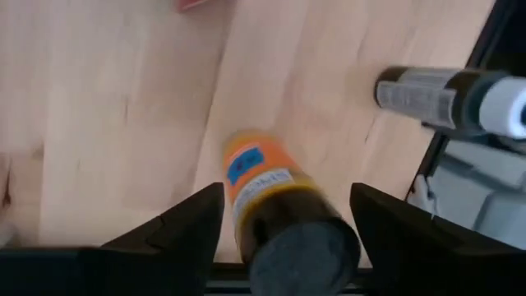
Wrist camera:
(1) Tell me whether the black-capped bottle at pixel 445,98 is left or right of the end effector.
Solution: Right
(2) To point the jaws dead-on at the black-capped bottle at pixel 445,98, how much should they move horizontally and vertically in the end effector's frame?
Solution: Right 9 cm / up 3 cm
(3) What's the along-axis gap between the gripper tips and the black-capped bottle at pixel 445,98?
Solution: 5 cm
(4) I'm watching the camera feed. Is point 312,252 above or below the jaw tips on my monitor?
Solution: Below
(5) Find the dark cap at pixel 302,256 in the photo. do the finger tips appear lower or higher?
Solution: Higher
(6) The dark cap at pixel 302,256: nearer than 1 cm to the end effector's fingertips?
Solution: No
